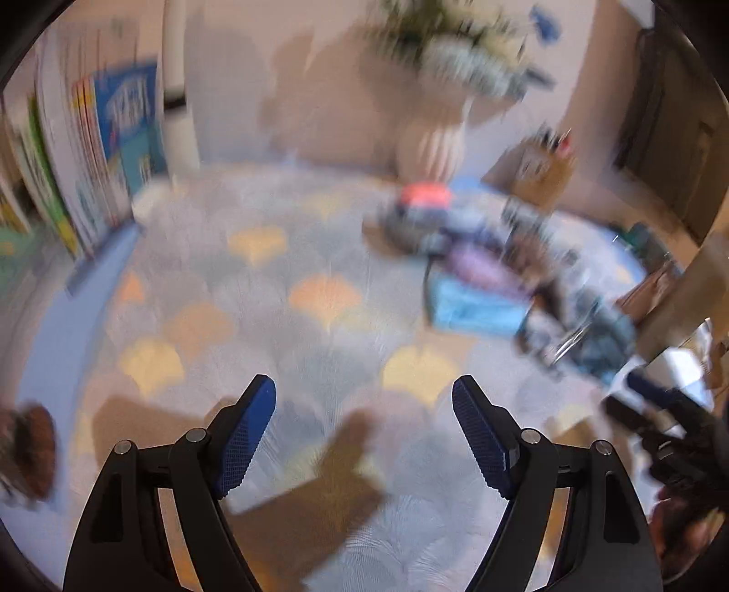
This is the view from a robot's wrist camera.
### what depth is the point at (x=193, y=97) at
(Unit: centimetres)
Approximately 27.2 cm.

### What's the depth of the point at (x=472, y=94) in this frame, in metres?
Somewhere near 0.240 m.

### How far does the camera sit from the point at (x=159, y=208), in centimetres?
25.8 cm from the camera.

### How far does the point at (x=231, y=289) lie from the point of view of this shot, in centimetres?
I'd estimate 20.9 cm.

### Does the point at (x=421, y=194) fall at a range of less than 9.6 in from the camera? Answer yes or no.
No.

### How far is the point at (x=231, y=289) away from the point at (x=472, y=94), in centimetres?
It comes to 33.2 cm.

